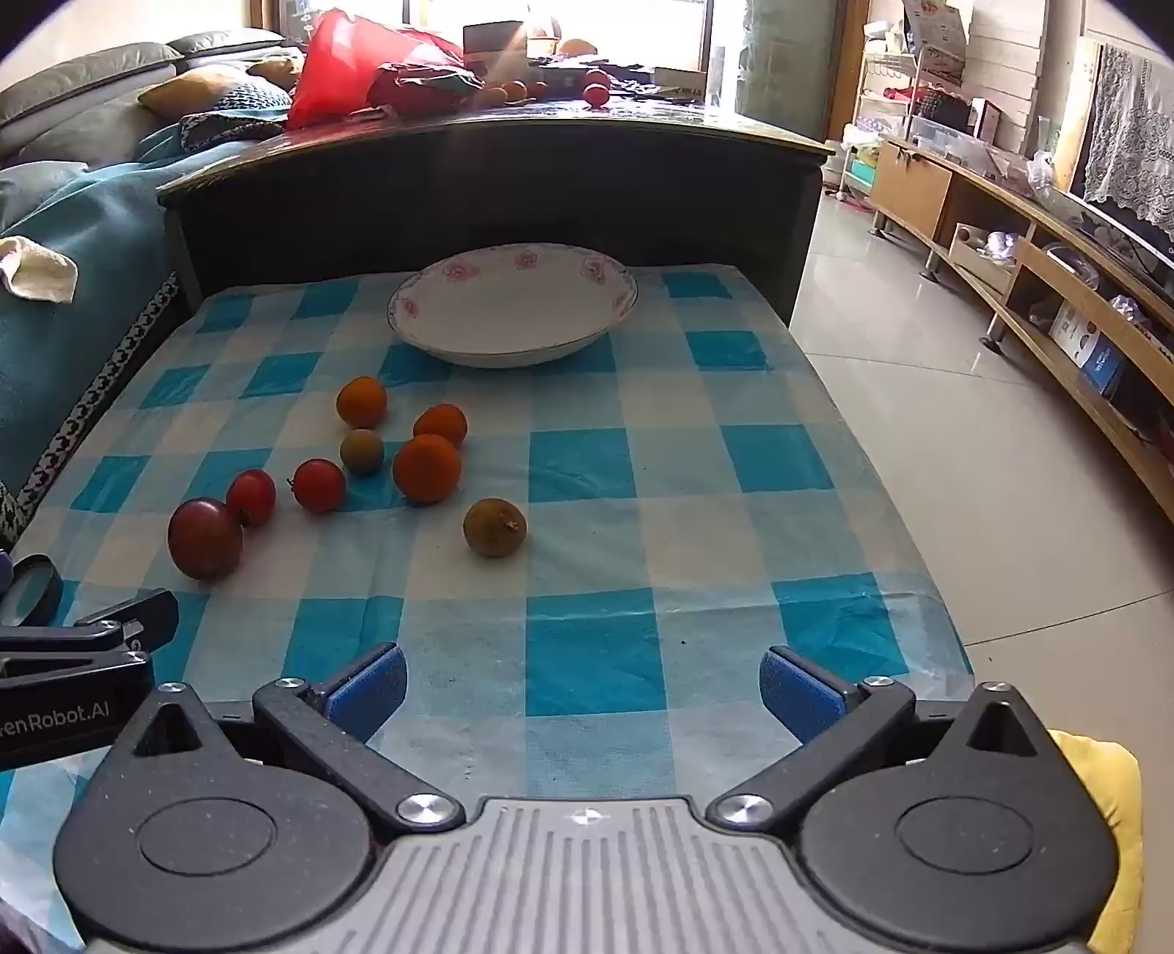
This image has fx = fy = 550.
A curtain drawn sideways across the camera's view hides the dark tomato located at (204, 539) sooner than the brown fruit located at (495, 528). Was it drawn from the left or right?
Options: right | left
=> left
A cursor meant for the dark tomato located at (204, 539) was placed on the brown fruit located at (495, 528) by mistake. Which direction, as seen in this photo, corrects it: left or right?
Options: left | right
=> left
